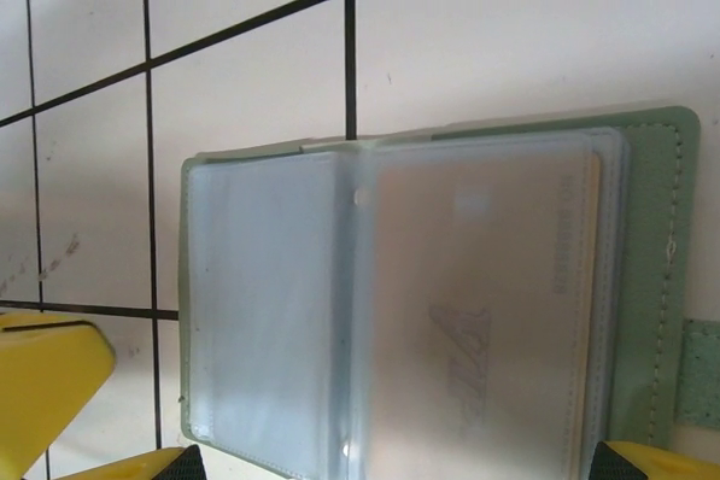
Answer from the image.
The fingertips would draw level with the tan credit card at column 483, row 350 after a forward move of 2.8 centimetres.
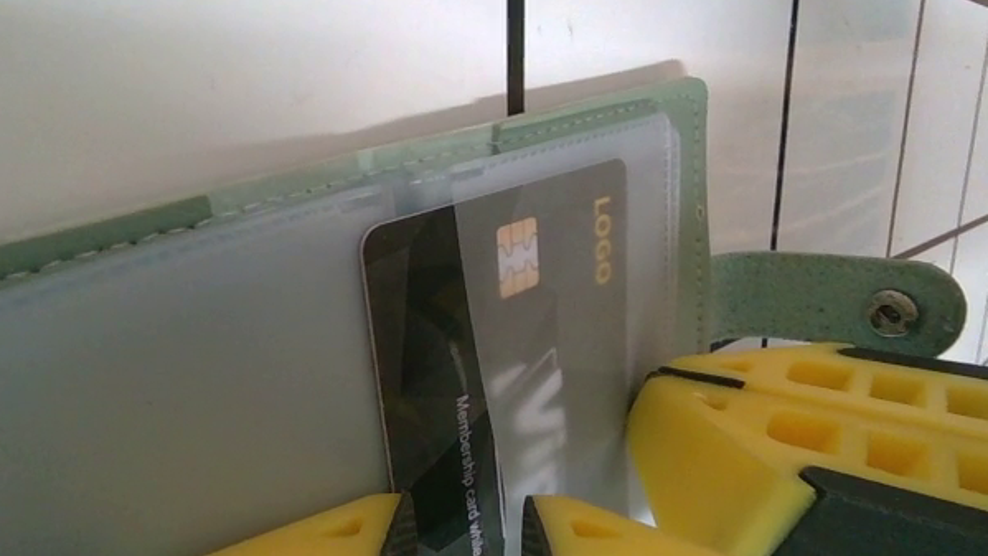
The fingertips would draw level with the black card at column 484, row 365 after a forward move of 1.6 centimetres.
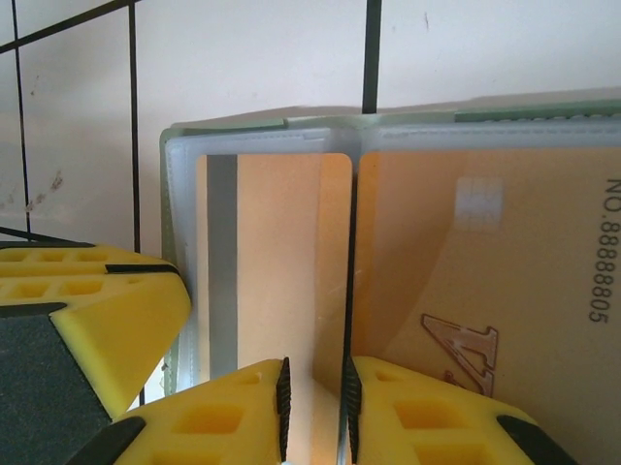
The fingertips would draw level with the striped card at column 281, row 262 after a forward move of 1.9 centimetres.
